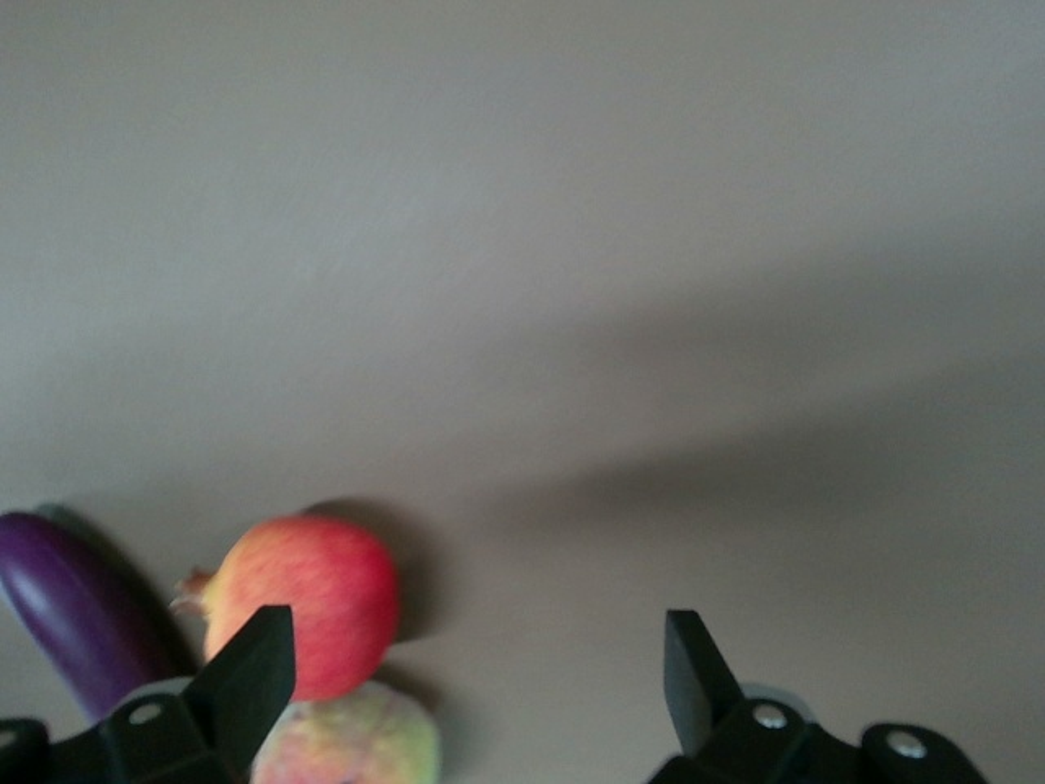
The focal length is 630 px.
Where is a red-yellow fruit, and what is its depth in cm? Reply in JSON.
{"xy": [324, 567], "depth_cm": 24.1}
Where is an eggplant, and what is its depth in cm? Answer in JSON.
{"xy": [92, 628], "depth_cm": 28.8}
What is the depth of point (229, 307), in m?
0.284
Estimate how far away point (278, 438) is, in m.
0.293
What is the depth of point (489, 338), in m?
0.274
